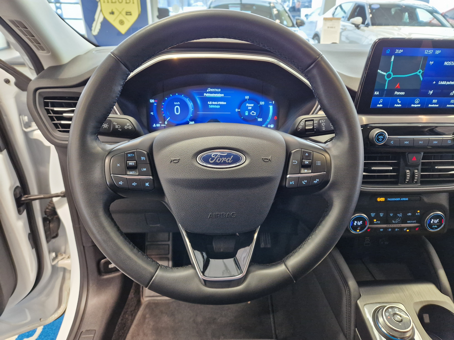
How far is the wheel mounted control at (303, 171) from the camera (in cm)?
39.0
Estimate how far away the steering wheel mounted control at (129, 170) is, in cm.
37.4
